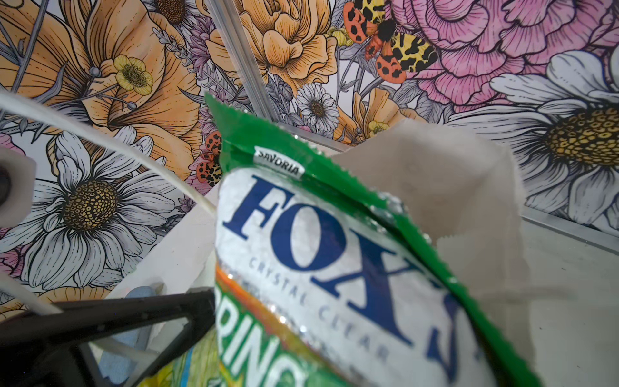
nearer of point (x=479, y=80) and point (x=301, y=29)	point (x=479, y=80)
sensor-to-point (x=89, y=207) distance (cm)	43.3
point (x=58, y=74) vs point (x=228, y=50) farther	point (x=228, y=50)
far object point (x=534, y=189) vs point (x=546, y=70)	point (x=534, y=189)
